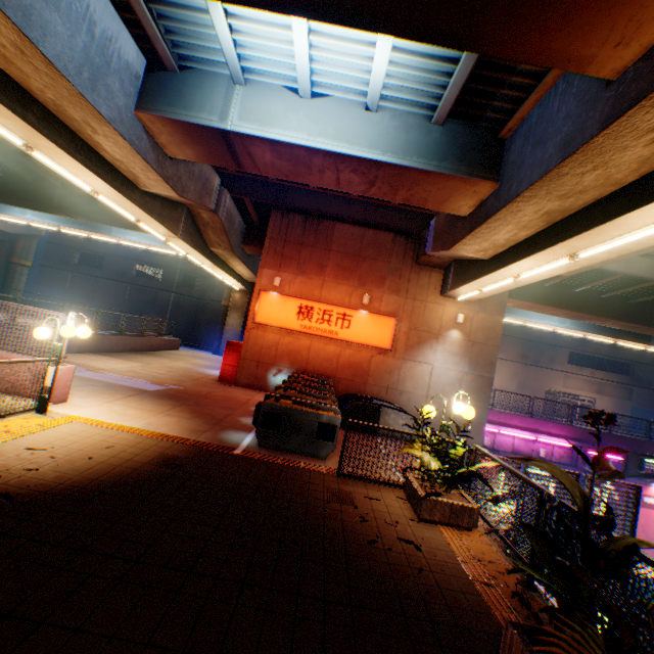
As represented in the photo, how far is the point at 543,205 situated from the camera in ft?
24.7

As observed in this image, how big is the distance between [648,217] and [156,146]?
12061 mm

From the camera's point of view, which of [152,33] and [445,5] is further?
[152,33]

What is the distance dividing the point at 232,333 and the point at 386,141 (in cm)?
2351

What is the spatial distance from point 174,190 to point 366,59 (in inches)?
285

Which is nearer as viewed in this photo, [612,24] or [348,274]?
[612,24]

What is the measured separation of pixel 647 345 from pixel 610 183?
27352mm

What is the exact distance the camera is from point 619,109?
4840 mm

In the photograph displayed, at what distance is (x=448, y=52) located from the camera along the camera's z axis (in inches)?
268

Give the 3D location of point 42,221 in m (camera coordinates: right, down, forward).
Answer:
(-21.87, -8.13, 25.12)

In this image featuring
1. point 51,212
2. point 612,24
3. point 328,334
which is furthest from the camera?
point 51,212

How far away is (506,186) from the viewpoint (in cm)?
799

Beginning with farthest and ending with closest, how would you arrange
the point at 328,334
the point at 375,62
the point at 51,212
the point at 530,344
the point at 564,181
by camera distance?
the point at 530,344 > the point at 51,212 > the point at 328,334 > the point at 375,62 > the point at 564,181

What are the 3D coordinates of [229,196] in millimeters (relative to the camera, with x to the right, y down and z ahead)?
(-4812, -6425, 16125)

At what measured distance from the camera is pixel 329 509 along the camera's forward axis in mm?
5461

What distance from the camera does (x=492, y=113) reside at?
819 centimetres

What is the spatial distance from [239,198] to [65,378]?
12357 millimetres

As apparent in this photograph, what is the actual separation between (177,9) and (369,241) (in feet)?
35.7

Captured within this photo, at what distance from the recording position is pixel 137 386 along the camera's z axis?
1133cm

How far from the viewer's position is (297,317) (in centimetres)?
1573

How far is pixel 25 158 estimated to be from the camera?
56.8 ft

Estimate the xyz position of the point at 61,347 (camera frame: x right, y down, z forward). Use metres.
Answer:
(-5.81, 0.46, 7.17)

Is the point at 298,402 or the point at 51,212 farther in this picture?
the point at 51,212
